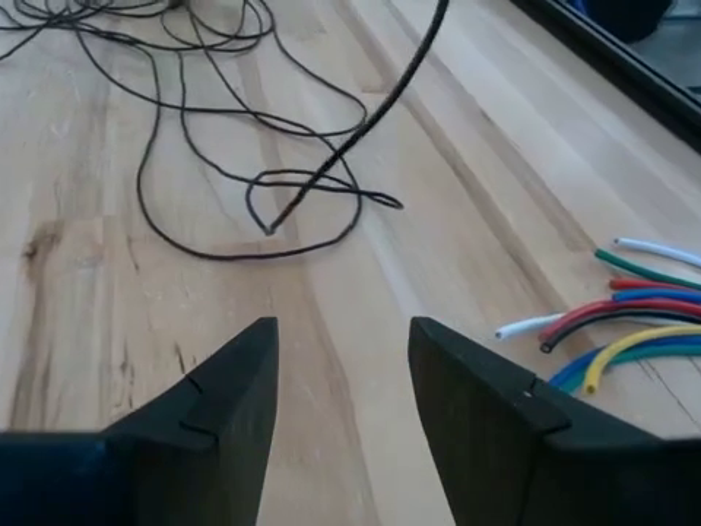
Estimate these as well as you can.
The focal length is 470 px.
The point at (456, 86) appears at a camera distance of 384 millimetres.
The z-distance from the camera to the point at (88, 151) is 269 millimetres.
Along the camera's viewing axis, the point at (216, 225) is 247 millimetres out.
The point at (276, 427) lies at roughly 183 millimetres from the camera.
